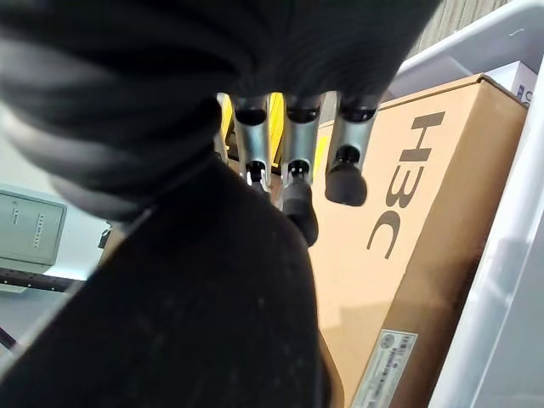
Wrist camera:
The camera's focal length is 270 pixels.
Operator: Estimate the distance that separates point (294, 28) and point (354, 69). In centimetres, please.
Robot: 2.5 cm
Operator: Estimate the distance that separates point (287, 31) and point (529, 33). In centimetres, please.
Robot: 42.4 cm
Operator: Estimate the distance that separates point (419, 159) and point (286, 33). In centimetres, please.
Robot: 30.0 cm
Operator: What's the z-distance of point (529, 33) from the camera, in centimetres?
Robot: 29.9 cm
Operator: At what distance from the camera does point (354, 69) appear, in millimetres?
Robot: 77 mm
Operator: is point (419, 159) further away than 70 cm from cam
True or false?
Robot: False
